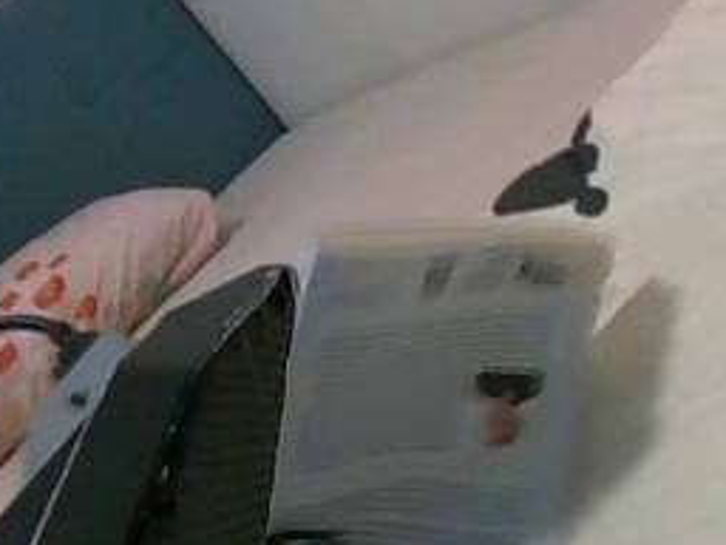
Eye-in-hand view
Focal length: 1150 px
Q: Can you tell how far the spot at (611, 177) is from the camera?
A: 705 mm.
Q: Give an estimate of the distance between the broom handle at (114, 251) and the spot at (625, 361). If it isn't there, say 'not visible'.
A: not visible
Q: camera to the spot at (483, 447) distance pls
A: 430 mm.
